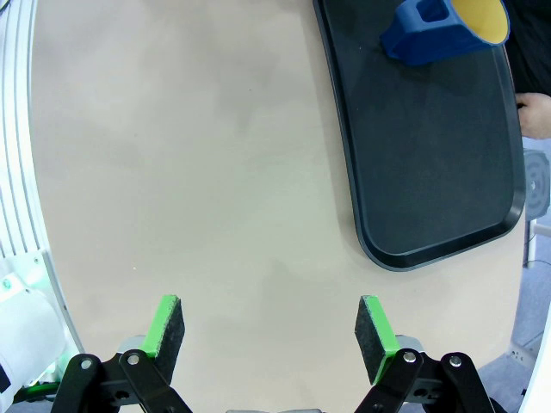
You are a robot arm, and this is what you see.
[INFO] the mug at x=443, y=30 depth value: 19 cm
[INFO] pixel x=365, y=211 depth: 30 cm
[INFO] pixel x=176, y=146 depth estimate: 27 cm
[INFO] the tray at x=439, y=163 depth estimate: 31 cm
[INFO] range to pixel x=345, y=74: 28 cm
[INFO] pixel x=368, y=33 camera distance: 28 cm
